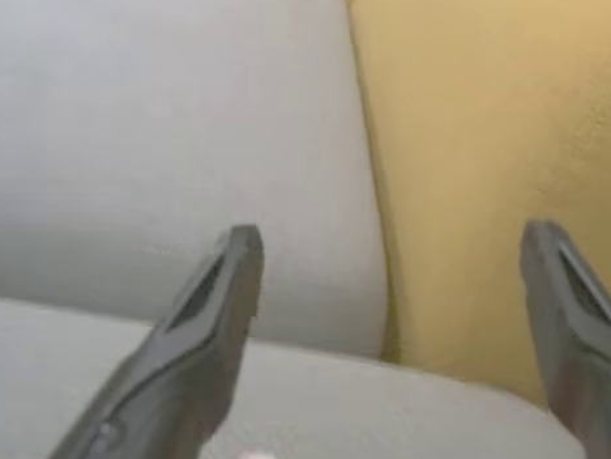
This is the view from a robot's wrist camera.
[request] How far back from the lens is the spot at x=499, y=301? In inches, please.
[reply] 20.7 in.
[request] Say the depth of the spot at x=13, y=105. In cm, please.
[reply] It's about 57.5 cm away.
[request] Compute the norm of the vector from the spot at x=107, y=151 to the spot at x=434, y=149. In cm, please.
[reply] My estimate is 31.7 cm.
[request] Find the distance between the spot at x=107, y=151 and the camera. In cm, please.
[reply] 56.4 cm or so.
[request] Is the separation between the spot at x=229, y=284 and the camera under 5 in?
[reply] yep
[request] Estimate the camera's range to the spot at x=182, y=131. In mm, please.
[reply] 617 mm or so.
